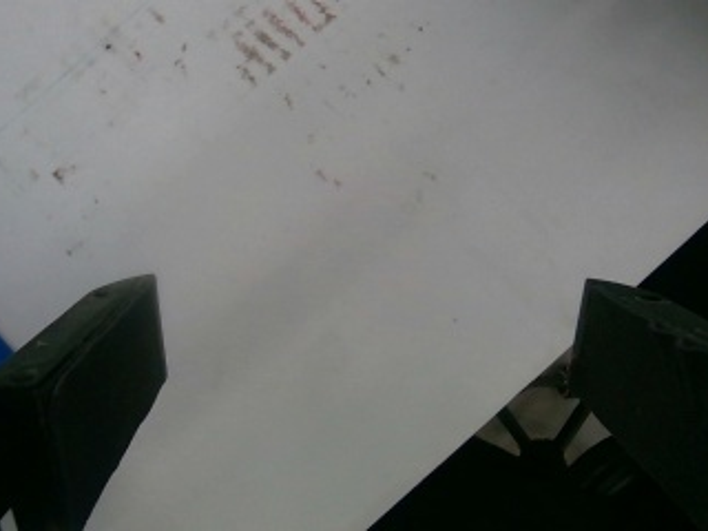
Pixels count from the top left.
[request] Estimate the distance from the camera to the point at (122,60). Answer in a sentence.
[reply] That's 25 cm.
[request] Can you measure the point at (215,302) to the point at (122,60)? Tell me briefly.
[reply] Straight line: 14 cm.
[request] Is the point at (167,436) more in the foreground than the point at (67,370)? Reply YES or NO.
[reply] NO
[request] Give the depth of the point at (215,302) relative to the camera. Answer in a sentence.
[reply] Its depth is about 26 cm.
